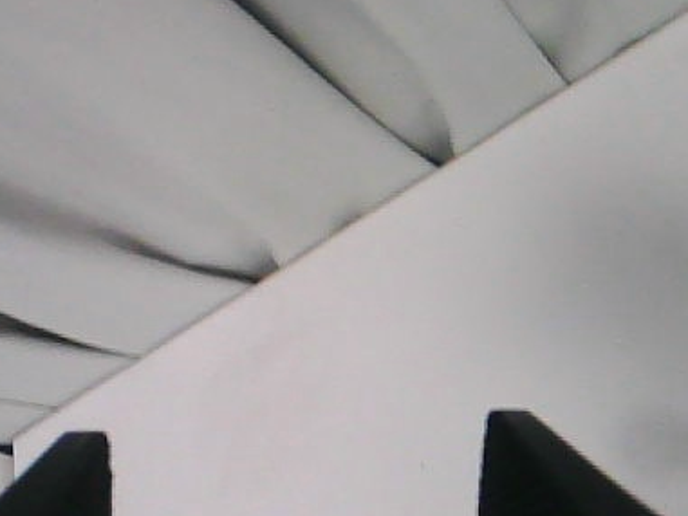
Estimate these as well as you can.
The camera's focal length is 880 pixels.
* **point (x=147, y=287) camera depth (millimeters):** 606
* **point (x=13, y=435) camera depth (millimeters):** 724
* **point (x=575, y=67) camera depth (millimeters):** 566
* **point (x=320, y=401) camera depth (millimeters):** 585
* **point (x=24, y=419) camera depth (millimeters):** 709
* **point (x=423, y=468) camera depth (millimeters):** 529
